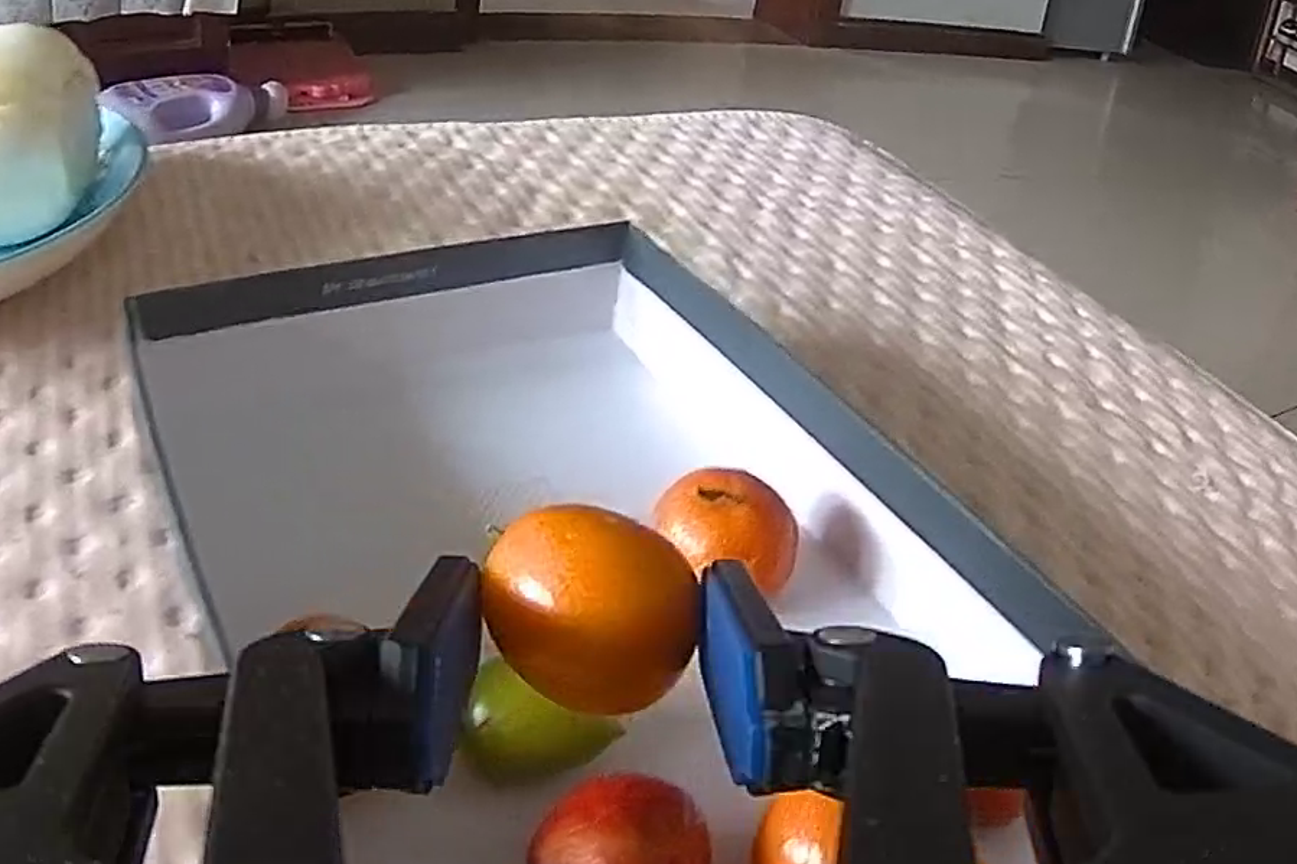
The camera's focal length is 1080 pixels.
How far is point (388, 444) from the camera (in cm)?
31.2
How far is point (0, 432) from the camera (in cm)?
29.4
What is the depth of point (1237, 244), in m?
2.034
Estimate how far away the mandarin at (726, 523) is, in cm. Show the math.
Physical span: about 3.8 cm
Edges: (653, 503), (798, 544)
Span in pixels = sqrt((798 - 653)^2 + (544 - 503)^2) = 151 px
Distance from the camera = focal length * physical span / span in pixels = 1080 * 3.8 / 151 = 27.2 cm
